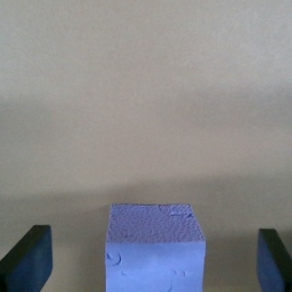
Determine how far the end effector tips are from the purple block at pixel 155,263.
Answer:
1.8 in
